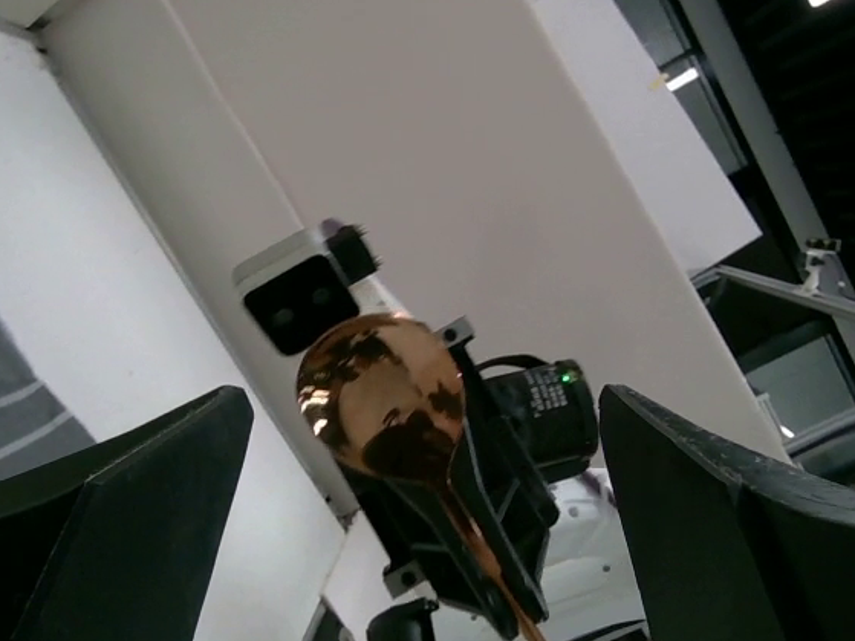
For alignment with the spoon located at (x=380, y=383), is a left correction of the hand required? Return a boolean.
true
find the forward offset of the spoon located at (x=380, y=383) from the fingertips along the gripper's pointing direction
0.022 m more.
